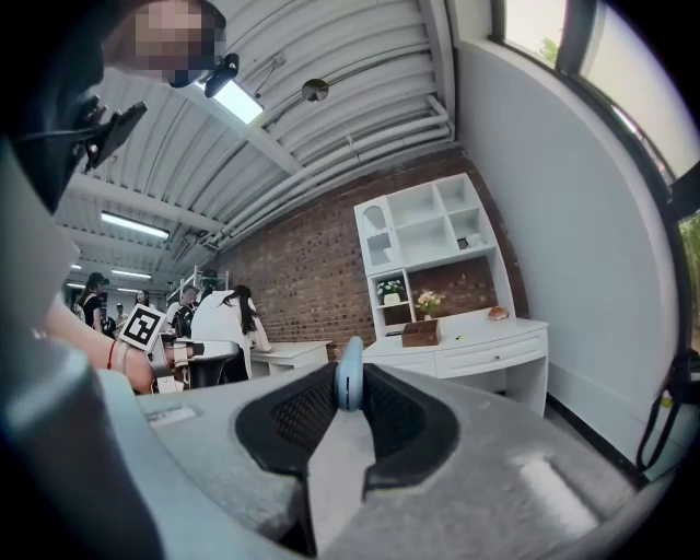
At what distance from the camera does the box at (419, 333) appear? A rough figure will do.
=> 0.82 metres or so.
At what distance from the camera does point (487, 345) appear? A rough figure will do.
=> 0.62 metres or so.
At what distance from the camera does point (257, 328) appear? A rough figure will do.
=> 1.25 metres or so.
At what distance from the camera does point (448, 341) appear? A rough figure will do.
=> 0.78 metres or so.
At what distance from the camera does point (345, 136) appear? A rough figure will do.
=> 1.55 metres or so.
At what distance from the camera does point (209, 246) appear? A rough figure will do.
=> 2.58 metres or so.
